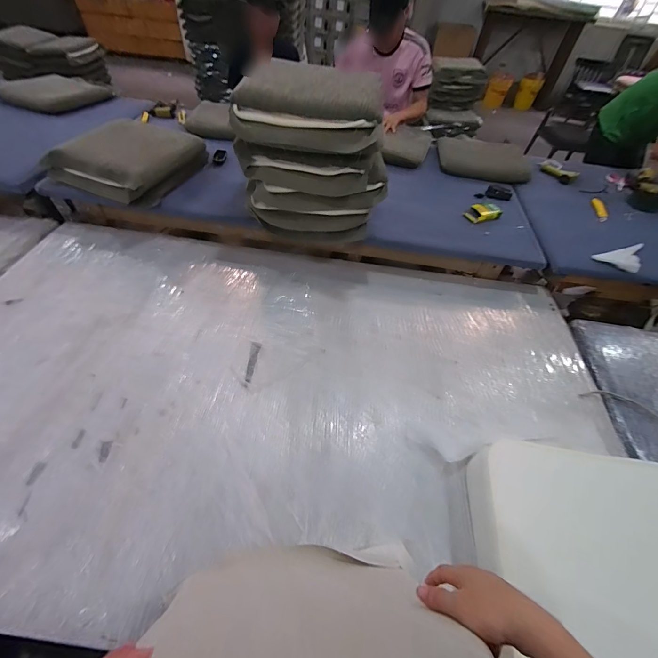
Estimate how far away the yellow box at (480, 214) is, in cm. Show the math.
Opposite edges: (463, 216), (500, 209)
True size ≈ 15.9 cm
Apparent size = √((500 - 463)² + (216 - 209)²) = 38 px
Focal length ≈ 330 px
Distance from the camera = focal length × true size / apparent size = 330 × 15.9 / 38 = 138.1 cm
